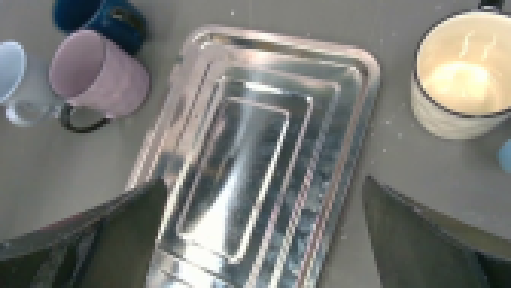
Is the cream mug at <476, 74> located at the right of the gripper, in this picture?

yes

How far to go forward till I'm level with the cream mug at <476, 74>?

171 millimetres

